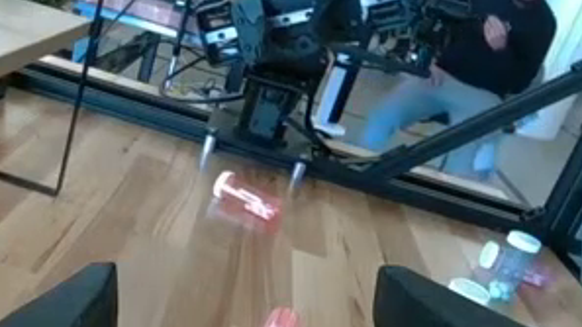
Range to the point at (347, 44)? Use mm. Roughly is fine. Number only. 612
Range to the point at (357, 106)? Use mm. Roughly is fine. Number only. 767
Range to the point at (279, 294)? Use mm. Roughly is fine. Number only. 473
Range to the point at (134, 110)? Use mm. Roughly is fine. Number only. 729
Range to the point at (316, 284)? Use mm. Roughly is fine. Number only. 506
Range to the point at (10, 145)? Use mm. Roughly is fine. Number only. 556
